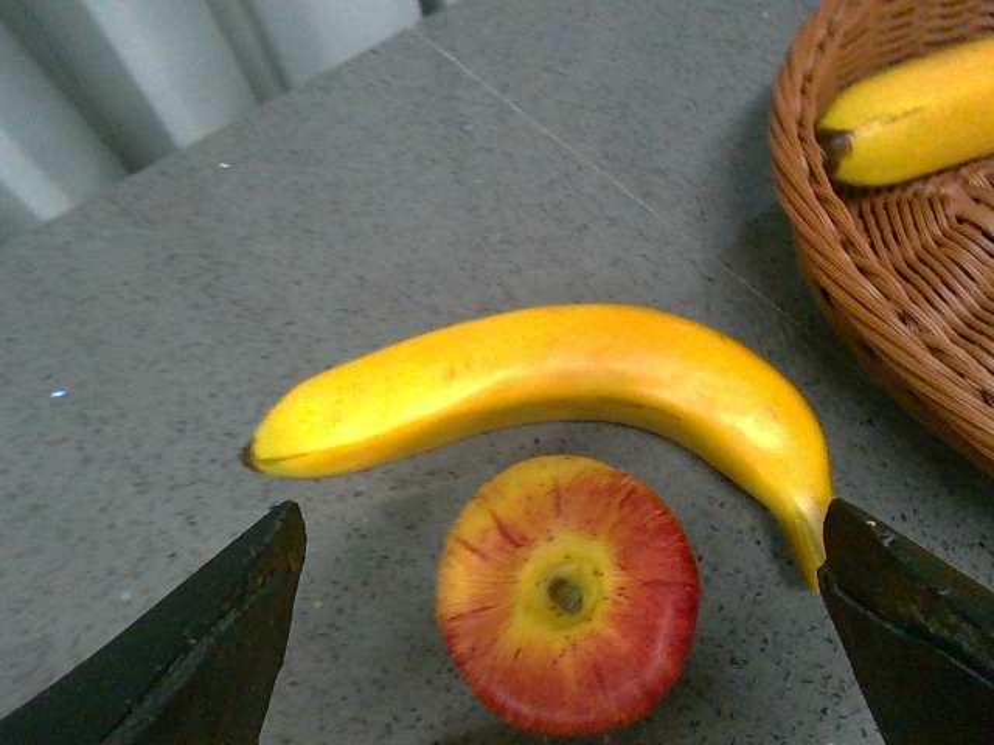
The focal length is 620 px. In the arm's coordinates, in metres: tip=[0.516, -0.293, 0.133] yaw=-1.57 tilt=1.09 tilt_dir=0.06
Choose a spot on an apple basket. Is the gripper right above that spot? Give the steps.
Apple basket: pixel (917, 228)
Spot straight below the gripper: (553, 588)
Error right in the picture ≈ 0.146 m
Error up in the picture ≈ 0.142 m
Picture right, in the arm's axes = (cos(yaw), sin(yaw)) = (cos(-1.57), sin(-1.57)) = (0.001, -1.000)
Picture up, in the arm's axes = (-sin(yaw), cos(yaw)) = (1.000, 0.001)
Move = error right × picture right + error up × picture up = 0.146 × (0.001, -1.000) + 0.142 × (1.000, 0.001) = (0.142, -0.146) m
Target = tip + move = (0.516, -0.293) + (0.142, -0.146) = (0.658, -0.439) m
Distance to move = √(0.142² + (-0.146)²) = 0.204 m
Lined up (within 0.02 m)? 0.204 ≥ 0.02, so no
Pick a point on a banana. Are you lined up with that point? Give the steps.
Banana: pixel (917, 120)
Spot straight below the gripper: (553, 588)
Error right in the picture ≈ 0.132 m
Error up in the picture ≈ 0.155 m
Picture right, in the arm's axes = (cos(yaw), sin(yaw)) = (cos(-1.57), sin(-1.57)) = (0.001, -1.000)
Picture up, in the arm's axes = (-sin(yaw), cos(yaw)) = (1.000, 0.001)
Move = error right × picture right + error up × picture up = 0.132 × (0.001, -1.000) + 0.155 × (1.000, 0.001) = (0.155, -0.132) m
Target = tip + move = (0.516, -0.293) + (0.155, -0.132) = (0.671, -0.425) m
Distance to move = √(0.155² + (-0.132)²) = 0.204 m
Lined up (within 0.02 m)? 0.204 ≥ 0.02, so no
